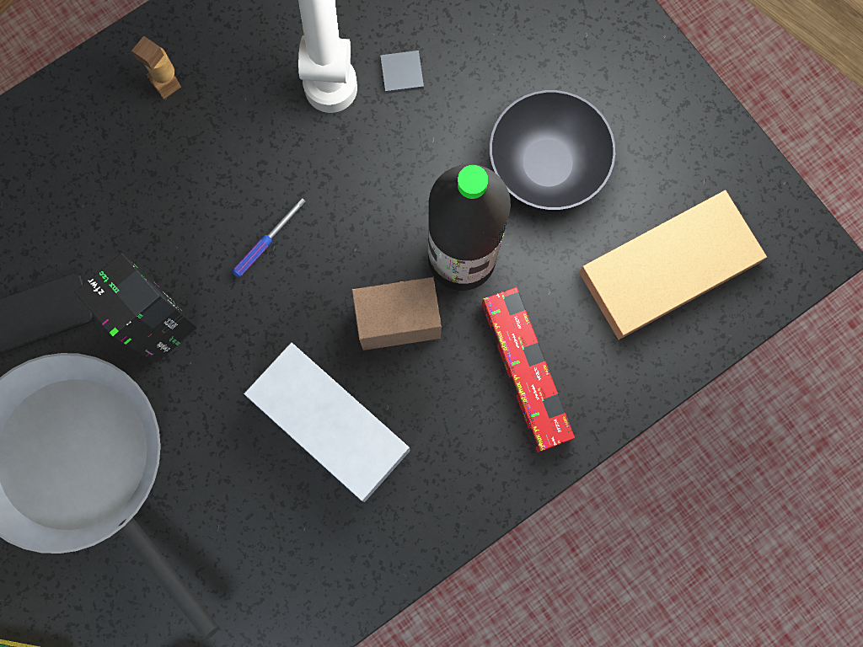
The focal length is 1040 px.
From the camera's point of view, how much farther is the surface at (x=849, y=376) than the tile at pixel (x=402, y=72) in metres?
Compared with the tile at pixel (x=402, y=72), the surface at (x=849, y=376) is farther from the lens by 0.64 m.
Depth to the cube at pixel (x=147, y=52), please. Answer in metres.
The estimated depth of the cube at pixel (x=147, y=52) from the camera is 1.29 m.
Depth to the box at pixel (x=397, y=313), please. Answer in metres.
Relative to the camera, the box at pixel (x=397, y=313) sits at a depth of 1.24 m.
